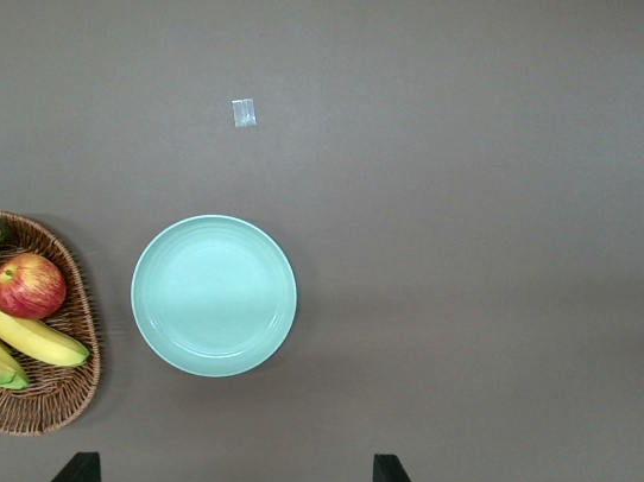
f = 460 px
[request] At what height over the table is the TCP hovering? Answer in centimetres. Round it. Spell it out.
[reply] forty-one centimetres
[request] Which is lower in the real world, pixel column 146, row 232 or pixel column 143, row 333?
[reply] pixel column 146, row 232
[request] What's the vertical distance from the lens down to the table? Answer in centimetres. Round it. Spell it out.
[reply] fifty-six centimetres
